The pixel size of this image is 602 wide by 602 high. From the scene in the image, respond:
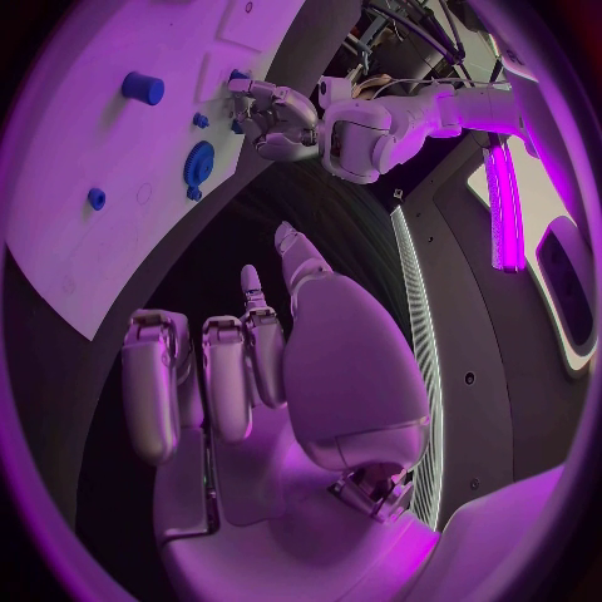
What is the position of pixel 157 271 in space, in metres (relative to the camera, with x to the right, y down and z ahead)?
(-0.256, -0.043, 0.249)

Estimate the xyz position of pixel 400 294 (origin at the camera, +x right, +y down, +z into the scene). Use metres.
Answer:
(1.095, -0.056, 1.577)

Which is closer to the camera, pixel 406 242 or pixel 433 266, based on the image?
pixel 433 266

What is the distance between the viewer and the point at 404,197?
8.448 ft

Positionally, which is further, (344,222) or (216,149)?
(344,222)

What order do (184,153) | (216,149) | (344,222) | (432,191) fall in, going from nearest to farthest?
(184,153) < (216,149) < (344,222) < (432,191)

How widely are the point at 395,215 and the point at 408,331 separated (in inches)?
83.86

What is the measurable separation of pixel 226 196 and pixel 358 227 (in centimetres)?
144.6

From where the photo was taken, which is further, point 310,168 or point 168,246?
point 310,168

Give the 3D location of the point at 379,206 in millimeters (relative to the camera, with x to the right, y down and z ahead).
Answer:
(1465, -1334, 2598)

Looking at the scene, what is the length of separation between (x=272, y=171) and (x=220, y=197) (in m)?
0.929

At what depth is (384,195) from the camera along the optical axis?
2.673 metres

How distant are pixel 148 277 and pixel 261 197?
0.829m

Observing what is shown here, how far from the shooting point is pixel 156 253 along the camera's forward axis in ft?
0.730

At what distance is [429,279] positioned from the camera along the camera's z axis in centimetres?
149.2

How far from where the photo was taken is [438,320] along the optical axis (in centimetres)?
122.4

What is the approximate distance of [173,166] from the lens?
156 mm

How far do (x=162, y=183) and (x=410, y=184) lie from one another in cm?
357.6

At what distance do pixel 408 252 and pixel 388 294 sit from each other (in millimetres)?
1027

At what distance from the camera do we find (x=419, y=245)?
6.028ft

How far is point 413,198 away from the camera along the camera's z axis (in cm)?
234.7

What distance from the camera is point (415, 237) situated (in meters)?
1.954

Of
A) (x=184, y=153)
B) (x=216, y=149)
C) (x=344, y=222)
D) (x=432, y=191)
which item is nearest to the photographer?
(x=184, y=153)
